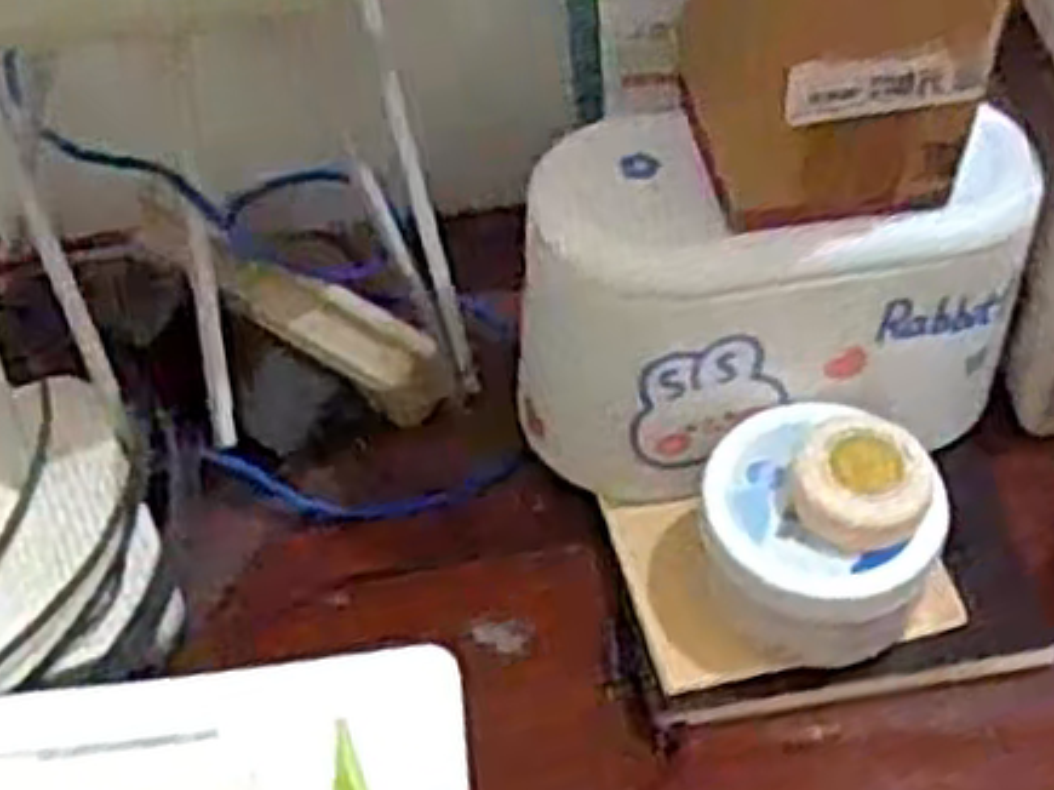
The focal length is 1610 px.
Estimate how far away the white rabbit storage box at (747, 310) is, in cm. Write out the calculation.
Edges: (520, 284), (1022, 284)
Physical size ≈ 20.8 cm
Size in pixels = 1022 − 520 = 502 px
Distance = focal length × physical size / size in pixels = 1610 × 20.8 / 502 = 66.7 cm
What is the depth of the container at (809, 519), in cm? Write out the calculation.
Edges: (824, 402), (824, 668)
Physical size ≈ 10.5 cm
Size in pixels = 668 − 402 = 266 px
Distance = focal length × physical size / size in pixels = 1610 × 10.5 / 266 = 63.6 cm
